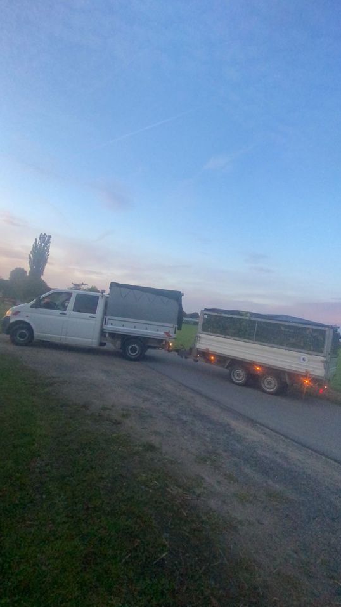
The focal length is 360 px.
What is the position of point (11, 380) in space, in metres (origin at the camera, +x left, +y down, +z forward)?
(3.22, 1.58, 7.32)

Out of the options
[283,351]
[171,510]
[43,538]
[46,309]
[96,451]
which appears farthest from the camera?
[46,309]

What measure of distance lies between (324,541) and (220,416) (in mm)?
3877

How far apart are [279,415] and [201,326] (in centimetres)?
514

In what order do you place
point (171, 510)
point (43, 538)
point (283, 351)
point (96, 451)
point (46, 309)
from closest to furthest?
point (43, 538) < point (171, 510) < point (96, 451) < point (283, 351) < point (46, 309)

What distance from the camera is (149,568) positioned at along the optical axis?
2.74 metres

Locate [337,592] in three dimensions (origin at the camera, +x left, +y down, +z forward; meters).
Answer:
(-1.34, 2.32, 2.90)

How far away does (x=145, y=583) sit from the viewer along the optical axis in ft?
8.53

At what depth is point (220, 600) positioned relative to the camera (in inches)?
102

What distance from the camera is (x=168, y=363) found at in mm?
14698

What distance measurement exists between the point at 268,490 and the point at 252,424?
2761 millimetres

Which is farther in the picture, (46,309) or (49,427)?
(46,309)

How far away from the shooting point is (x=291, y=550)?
3327mm

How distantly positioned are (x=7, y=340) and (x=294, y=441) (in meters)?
10.8

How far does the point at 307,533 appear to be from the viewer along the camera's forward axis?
365cm

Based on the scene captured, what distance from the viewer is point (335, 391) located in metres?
13.0

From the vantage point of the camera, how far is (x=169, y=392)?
897 centimetres

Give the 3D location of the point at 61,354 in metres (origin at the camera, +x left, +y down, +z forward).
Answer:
(3.67, 1.74, 12.11)

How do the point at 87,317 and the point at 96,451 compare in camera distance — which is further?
the point at 87,317

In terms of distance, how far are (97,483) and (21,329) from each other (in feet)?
32.0

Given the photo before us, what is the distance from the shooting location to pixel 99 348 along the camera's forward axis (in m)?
15.6

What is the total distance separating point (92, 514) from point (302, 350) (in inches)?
331

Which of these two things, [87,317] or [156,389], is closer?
[156,389]
